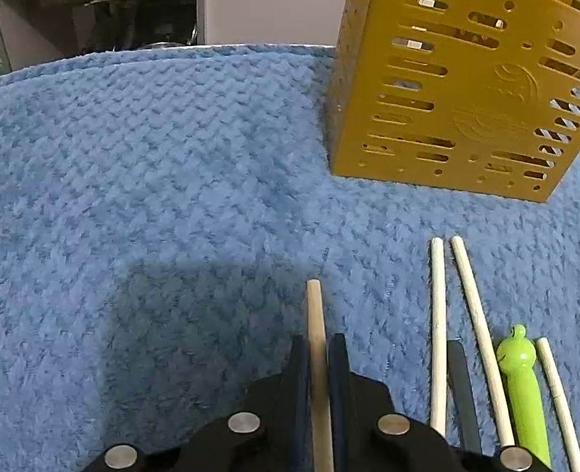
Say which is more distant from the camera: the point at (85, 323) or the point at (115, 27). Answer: The point at (115, 27) is further.
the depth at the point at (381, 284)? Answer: I'd estimate 0.17 m.
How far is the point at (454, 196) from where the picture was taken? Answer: Its depth is about 0.22 m.
